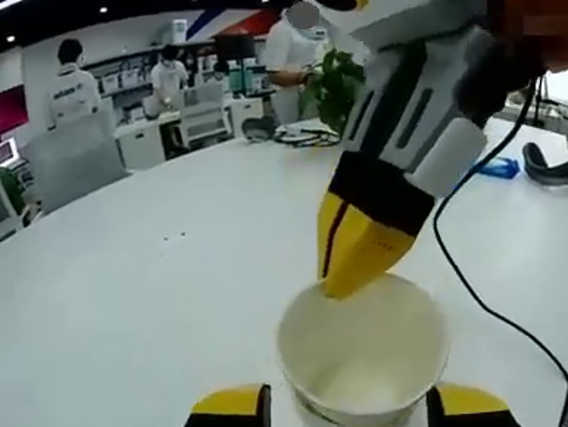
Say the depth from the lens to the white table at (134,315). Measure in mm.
365 mm
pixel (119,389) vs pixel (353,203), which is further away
Pixel (119,389)
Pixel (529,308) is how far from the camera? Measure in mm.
273 mm
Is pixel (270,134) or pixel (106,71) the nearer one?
Pixel (270,134)
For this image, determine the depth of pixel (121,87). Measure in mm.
4266 mm
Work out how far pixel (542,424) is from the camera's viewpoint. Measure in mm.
148 mm
